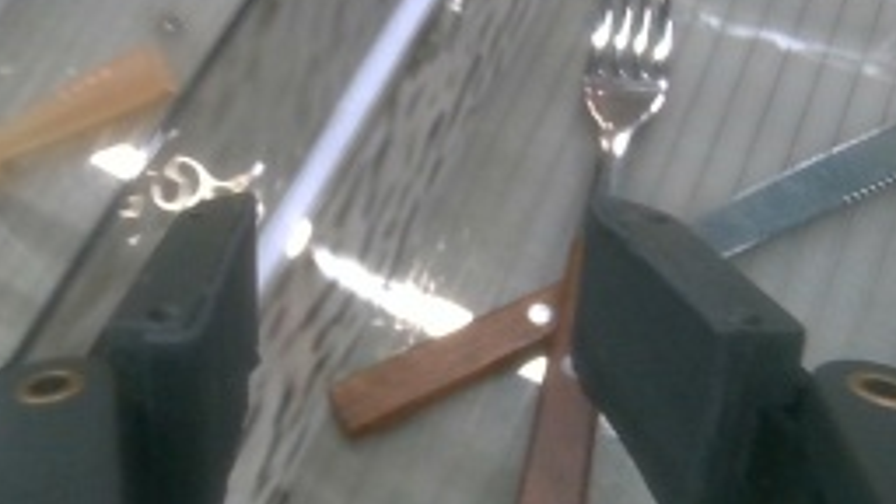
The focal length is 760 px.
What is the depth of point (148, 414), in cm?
7.1
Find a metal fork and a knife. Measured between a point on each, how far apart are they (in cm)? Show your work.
Metal fork: pixel (624, 75), depth ~ 24.5 cm
Knife: pixel (848, 173), depth ~ 21.7 cm
Difference in the image plane ~ 6.4 cm
Depth difference = 24.5 - 21.7 = 2.8 cm
Straight-line distance = sqrt(difference in the image plane**2 + depth difference**2) = sqrt(6.4**2 + 2.8**2) = 7.0 cm
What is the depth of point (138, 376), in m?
0.070
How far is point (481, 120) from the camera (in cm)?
24.7
